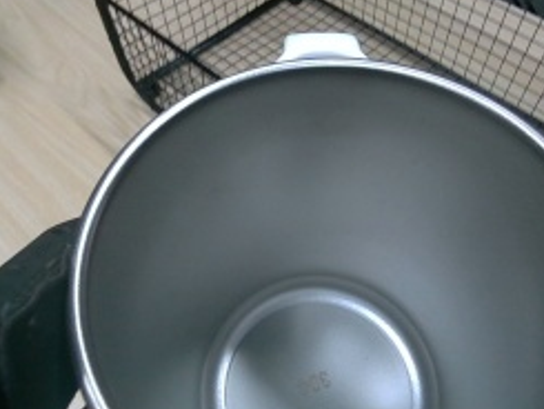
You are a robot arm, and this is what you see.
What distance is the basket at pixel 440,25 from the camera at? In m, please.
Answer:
0.452
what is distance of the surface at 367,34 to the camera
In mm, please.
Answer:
455
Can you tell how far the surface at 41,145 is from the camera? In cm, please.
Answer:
39.9
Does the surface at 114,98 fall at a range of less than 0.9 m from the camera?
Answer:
Yep
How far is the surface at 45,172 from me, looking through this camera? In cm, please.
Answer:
38.4
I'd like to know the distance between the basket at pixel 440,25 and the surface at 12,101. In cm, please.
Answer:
39.7
